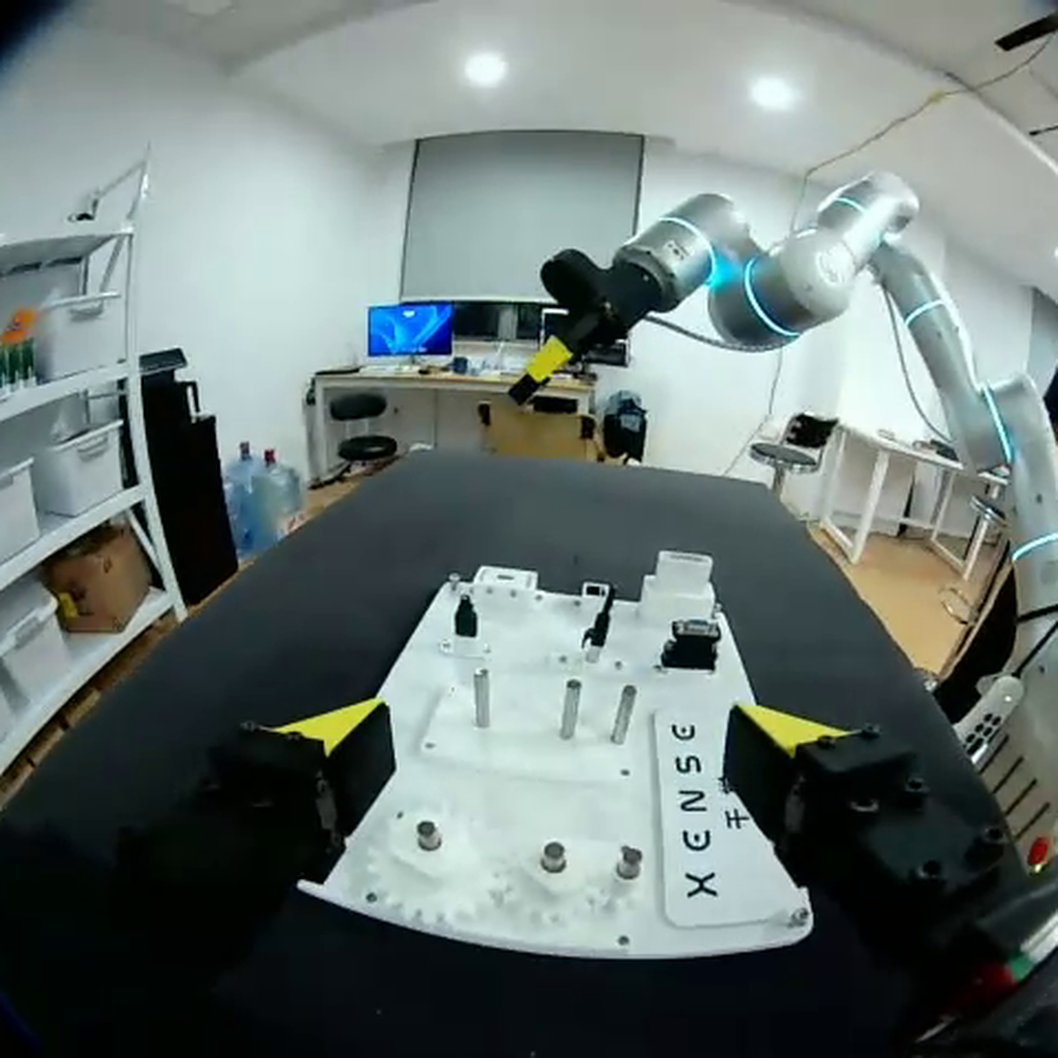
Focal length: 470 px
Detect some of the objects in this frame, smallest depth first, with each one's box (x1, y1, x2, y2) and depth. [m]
- white plastic gear: [366, 807, 500, 924], 0.153 m
- white assembly board: [300, 553, 813, 957], 0.214 m
- black office chair: [326, 392, 399, 485], 1.991 m
- black office chair: [749, 412, 838, 496], 2.084 m
- computer monitor: [368, 302, 454, 357], 2.717 m

